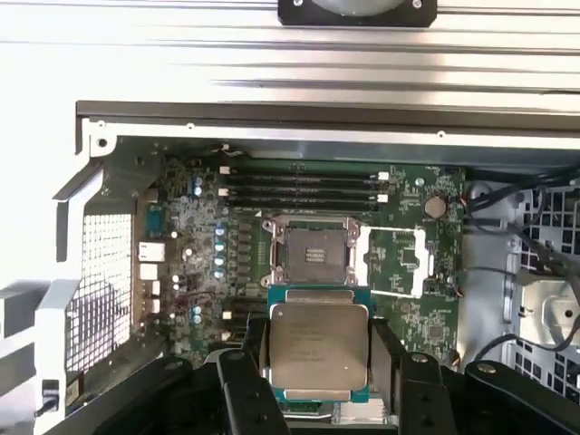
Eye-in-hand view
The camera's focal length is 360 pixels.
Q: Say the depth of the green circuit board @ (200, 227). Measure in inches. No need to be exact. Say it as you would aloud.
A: fourteen inches
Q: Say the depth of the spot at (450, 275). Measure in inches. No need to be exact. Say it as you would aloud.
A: fourteen inches
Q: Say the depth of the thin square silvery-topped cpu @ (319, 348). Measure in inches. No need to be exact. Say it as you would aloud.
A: six inches
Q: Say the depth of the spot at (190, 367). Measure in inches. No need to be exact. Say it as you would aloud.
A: four inches
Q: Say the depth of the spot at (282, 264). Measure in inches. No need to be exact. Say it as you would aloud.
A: fourteen inches
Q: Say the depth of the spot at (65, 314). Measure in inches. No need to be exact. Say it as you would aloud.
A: eight inches
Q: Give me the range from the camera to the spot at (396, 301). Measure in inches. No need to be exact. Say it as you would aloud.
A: fourteen inches
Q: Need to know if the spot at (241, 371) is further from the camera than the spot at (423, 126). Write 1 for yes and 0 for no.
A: 0
